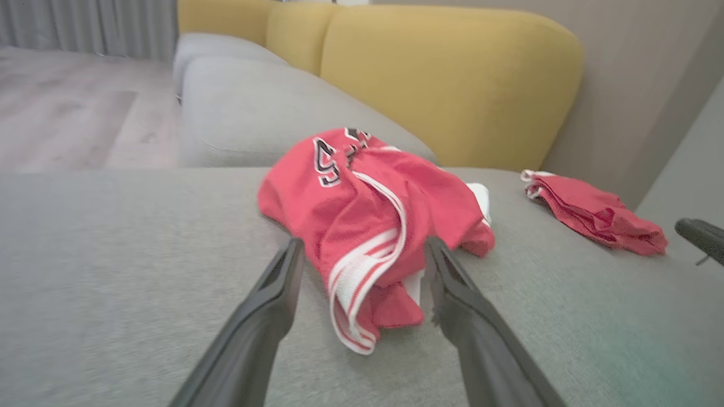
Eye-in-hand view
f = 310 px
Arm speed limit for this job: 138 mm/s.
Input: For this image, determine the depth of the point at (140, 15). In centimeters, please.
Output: 267.8 cm
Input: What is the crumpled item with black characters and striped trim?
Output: It appears to be a sports jersey.
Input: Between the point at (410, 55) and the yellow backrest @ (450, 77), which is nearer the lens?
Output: The yellow backrest @ (450, 77)
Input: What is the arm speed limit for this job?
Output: The arm speed limit is 138 mm/s.
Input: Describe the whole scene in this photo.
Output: A crumpled red garment with white trim lies on a grey upholstered surface, with a smaller bundle of red fabric off to the right. Behind them are grey seating with rounded yellow backs and a light wood-look floor. Two dark gripper fingers reach in from the bottom of the view.
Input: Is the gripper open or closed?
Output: The gripper is open, with a gap between its two fingers.
